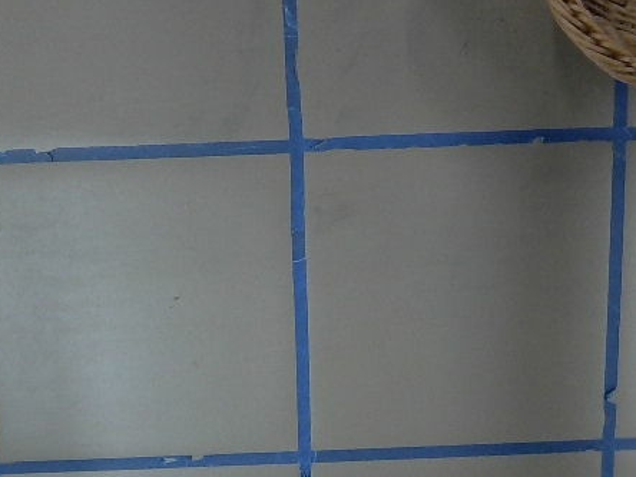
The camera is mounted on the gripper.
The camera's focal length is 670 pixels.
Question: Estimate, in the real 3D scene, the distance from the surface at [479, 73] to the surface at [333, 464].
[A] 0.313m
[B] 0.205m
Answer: [A] 0.313m

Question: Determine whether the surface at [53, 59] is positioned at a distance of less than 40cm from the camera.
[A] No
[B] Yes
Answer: [A] No

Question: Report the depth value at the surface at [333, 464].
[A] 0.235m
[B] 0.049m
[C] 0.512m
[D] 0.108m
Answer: [C] 0.512m

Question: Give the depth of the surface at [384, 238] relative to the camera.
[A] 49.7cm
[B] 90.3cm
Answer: [A] 49.7cm

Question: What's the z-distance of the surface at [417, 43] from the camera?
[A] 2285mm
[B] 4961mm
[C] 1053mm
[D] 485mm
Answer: [D] 485mm

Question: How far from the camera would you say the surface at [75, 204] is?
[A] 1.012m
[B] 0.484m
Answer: [B] 0.484m

